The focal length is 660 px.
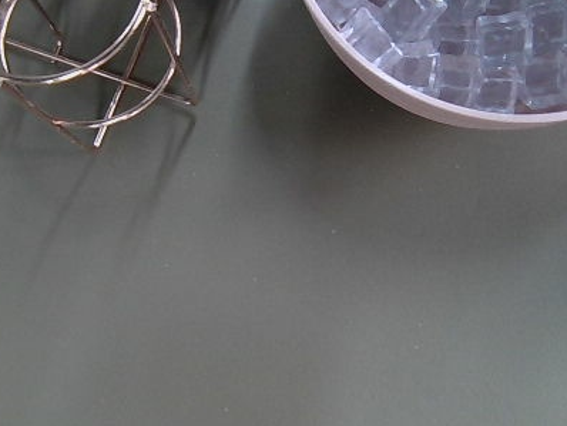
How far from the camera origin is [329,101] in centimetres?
37.1

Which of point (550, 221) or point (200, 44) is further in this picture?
point (200, 44)

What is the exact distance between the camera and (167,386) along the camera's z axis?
351mm

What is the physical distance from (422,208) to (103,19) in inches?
8.38

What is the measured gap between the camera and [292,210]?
0.362 meters

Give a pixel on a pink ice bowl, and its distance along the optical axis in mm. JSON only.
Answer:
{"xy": [512, 13], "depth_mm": 312}

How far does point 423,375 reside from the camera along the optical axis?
346 millimetres

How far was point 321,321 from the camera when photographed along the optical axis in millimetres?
353

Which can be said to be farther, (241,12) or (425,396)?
(241,12)

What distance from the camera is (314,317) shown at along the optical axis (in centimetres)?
35.3

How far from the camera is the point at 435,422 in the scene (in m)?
0.343

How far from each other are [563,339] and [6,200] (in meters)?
0.312

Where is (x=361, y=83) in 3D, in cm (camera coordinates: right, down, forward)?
(4.4, -7.4, 37.2)

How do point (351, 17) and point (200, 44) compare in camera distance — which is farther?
point (200, 44)

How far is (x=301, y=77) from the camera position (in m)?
0.374

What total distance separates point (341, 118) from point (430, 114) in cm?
8.4

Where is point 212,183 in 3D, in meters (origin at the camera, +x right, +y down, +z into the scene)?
(-0.039, -0.017, 0.367)

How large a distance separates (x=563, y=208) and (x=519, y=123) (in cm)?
10.7
